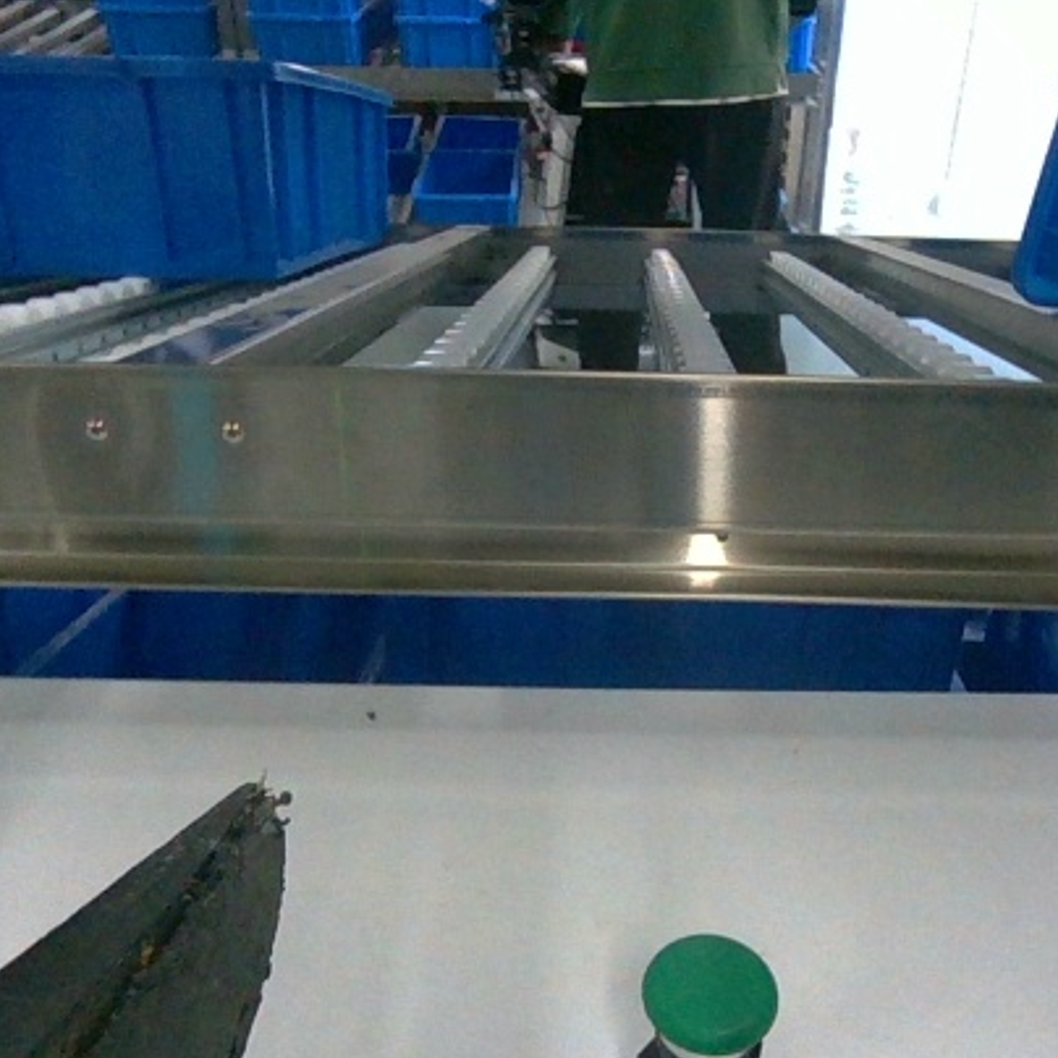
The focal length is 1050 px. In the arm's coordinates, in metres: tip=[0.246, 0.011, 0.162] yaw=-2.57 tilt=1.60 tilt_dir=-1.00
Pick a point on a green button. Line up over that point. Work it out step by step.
Green button: pixel (705, 991)
Spot straight below the gripper: below the picture
Error right in the picture ≈ 0.016 m
Error up in the picture ≈ 0.128 m
Picture right, in the arm's axes = (cos(yaw), sin(yaw)) = (cos(-2.57), sin(-2.57)) = (-0.841, -0.541)
Picture up, in the arm's axes = (-sin(yaw), cos(yaw)) = (0.541, -0.841)
Move = error right * picture right + error up * picture up = 0.016 * (-0.841, -0.541) + 0.128 * (0.541, -0.841) = (0.056, -0.116) m
New position = tip + move = (0.246, 0.011) + (0.056, -0.116) = (0.302, -0.105) m
Distance to move = sqrt(0.056^2 + (-0.116)^2) = 0.129 m
Lined up already (within 0.02 m)? 0.129 >= 0.02, so no
